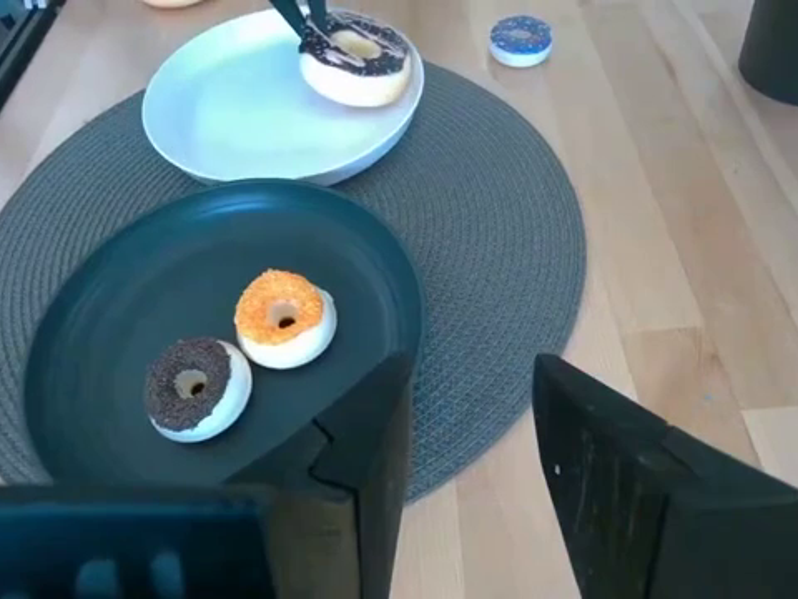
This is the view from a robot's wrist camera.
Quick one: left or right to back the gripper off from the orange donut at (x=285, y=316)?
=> Right.
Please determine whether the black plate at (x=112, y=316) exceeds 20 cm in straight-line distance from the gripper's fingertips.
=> Yes.
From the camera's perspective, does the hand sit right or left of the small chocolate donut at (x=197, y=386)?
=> Right.
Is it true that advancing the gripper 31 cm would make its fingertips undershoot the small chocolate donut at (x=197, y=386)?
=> No.
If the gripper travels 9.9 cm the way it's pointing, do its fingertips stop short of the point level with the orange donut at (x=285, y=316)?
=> Yes.
